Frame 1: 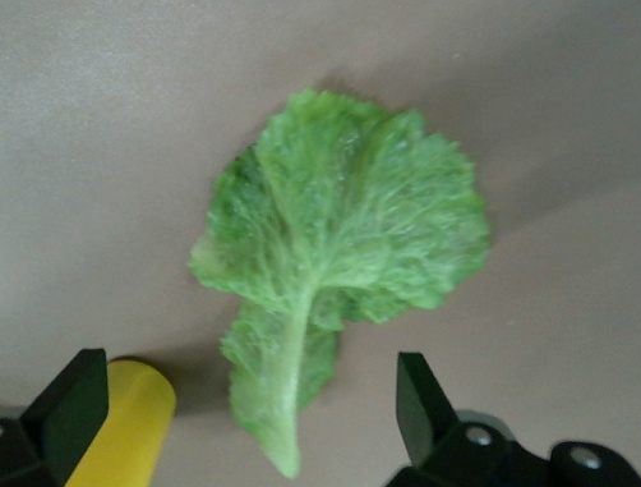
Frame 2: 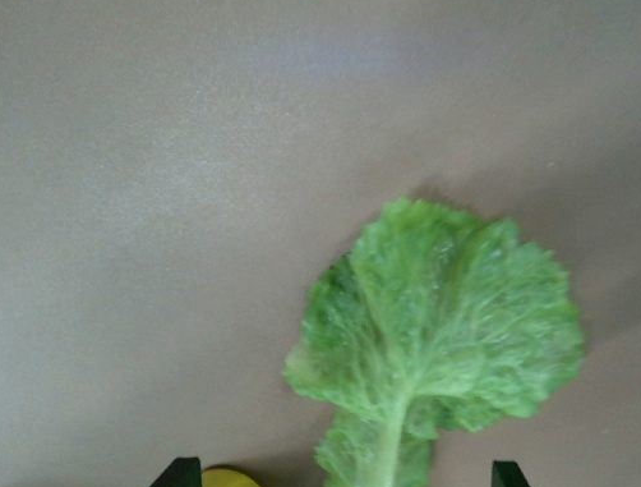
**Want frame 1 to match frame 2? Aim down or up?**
up

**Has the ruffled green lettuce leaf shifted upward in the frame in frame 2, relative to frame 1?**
no

